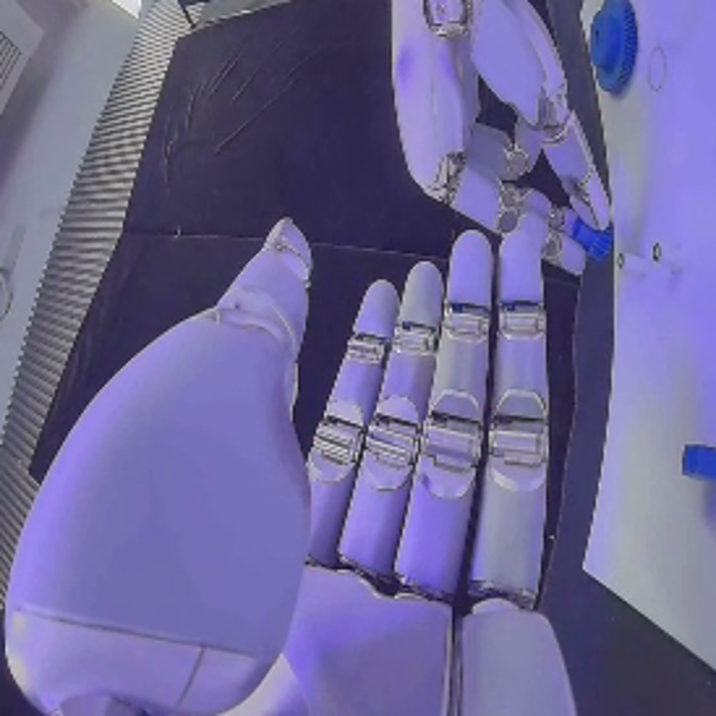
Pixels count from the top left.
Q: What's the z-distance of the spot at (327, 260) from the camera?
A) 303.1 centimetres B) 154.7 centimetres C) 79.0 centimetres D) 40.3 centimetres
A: C
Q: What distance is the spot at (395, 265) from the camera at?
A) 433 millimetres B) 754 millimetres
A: B
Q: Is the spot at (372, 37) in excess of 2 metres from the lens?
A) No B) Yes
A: A
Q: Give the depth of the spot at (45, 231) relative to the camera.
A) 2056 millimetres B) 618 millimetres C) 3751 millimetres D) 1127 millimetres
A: D
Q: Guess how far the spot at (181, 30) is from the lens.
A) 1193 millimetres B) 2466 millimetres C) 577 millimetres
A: A
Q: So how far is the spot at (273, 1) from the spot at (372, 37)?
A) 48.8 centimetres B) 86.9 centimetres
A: A
